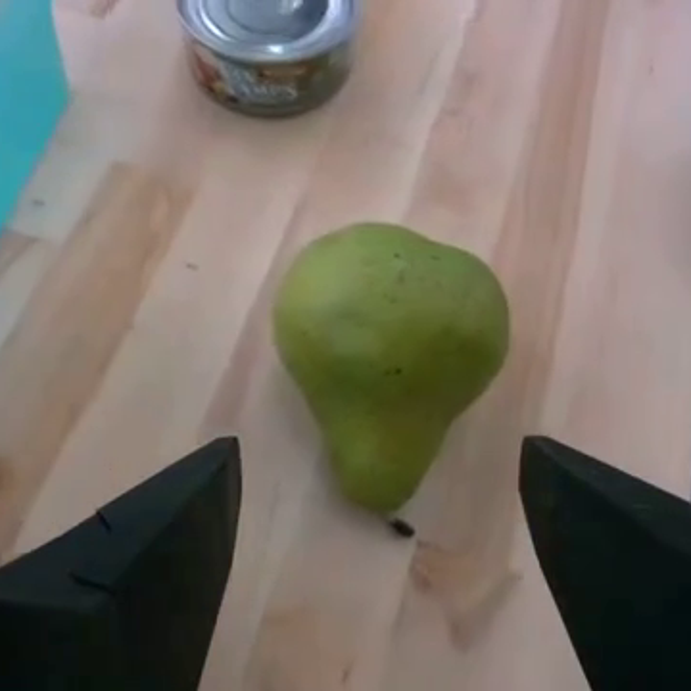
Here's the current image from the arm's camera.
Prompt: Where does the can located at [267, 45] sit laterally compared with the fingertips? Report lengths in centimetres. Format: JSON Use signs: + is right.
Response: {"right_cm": -3.8}

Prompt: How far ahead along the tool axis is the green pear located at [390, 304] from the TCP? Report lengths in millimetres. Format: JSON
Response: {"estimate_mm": 80}

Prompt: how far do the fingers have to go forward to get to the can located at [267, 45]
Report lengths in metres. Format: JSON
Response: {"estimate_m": 0.204}

